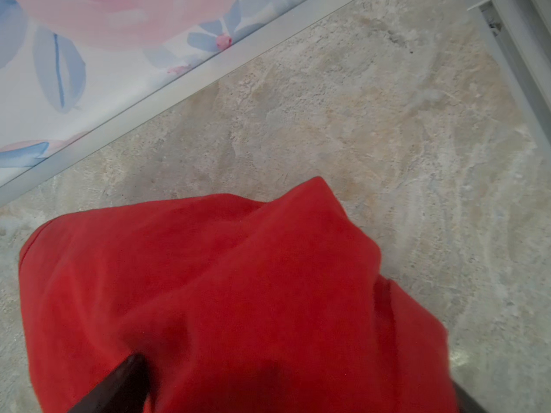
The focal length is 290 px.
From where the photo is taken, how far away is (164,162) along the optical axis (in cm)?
24.5

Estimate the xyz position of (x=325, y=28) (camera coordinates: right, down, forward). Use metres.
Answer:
(0.036, -0.121, 0.209)

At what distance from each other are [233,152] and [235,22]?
0.323 feet

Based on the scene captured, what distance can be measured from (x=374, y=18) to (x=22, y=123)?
298mm

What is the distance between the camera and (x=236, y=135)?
0.743ft

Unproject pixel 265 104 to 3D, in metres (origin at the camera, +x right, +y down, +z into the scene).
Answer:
(-0.008, -0.072, 0.221)

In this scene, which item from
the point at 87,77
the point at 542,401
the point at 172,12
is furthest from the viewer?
the point at 87,77

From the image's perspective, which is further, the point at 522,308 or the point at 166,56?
the point at 166,56

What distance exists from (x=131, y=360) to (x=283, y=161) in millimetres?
153

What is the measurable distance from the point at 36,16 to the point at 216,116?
0.121 m

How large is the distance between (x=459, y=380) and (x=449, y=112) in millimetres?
153

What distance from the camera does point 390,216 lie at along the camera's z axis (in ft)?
0.626

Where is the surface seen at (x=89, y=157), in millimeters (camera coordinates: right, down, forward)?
(-170, -42, 269)

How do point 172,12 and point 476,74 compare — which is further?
point 172,12

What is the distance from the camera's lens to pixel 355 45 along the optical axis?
0.664 ft

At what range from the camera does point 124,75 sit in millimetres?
244

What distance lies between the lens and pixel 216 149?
0.231m

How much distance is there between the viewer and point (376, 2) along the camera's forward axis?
0.655 feet

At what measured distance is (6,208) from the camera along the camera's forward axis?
0.297 metres

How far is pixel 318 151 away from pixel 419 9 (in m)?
0.110

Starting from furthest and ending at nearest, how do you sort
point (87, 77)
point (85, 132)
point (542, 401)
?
point (85, 132)
point (87, 77)
point (542, 401)

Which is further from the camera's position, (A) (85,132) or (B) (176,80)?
(A) (85,132)

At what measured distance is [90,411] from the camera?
69mm
